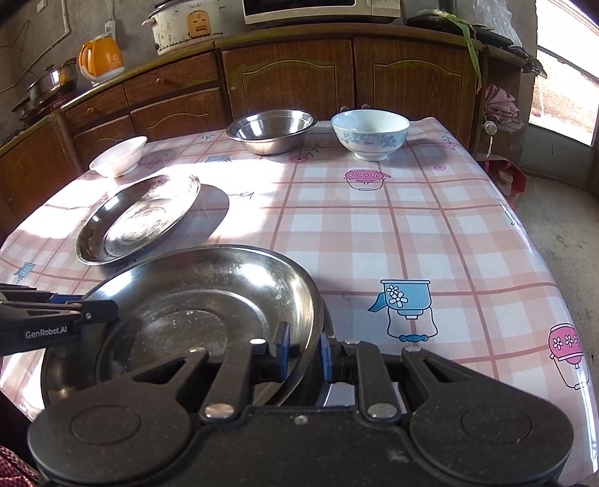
Q: Please estimate how far the point at (448,82) lies from the point at (272,90).
[A] 84.2 cm
[B] 137.0 cm
[C] 51.7 cm
A: C
Q: From this vantage point, how far off is the point at (179,167)?
[A] 49.2 cm
[B] 80.4 cm
A: A
Q: How far is the point at (123,214) from me, looking through this camera?
[A] 57.0 cm
[B] 39.7 cm
A: B
Q: Please compute the straight-line distance between the point at (179,167) and the point at (187,62).
[A] 10.4 cm
[B] 22.1 cm
[C] 4.9 cm
[D] 46.9 cm
A: D
Q: For this photo, is the point at (355,147) or the point at (280,369) closer to the camera?
[A] the point at (280,369)
[B] the point at (355,147)
A: A
Q: what depth is the point at (272,90) at
[A] 15.9 cm
[B] 33.4 cm
[C] 69.9 cm
[D] 146.6 cm
A: C
Q: How much distance separates the camera from the point at (448,82)?
[A] 11.4 cm
[B] 59.2 cm
[C] 19.8 cm
[D] 34.2 cm
A: B
Q: I'm wondering how far the point at (123,214) is from the point at (355,147).
[A] 39.5 cm
[B] 22.9 cm
A: A
